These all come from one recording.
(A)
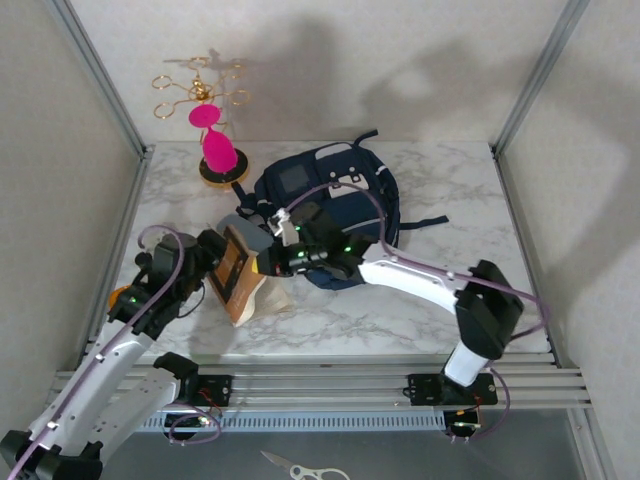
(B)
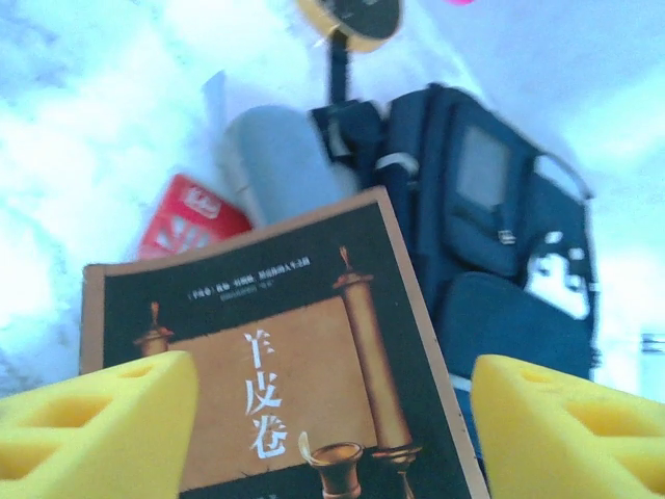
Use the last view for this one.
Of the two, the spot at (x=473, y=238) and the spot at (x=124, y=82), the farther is the spot at (x=473, y=238).
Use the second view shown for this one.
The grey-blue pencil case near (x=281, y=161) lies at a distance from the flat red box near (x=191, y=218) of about 7.3 centimetres.
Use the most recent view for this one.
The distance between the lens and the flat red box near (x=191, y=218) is 27.6 centimetres.
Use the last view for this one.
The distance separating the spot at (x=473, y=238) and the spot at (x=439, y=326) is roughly 9.9 centimetres.
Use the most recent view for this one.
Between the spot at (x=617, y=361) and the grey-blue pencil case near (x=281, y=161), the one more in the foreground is the grey-blue pencil case near (x=281, y=161).
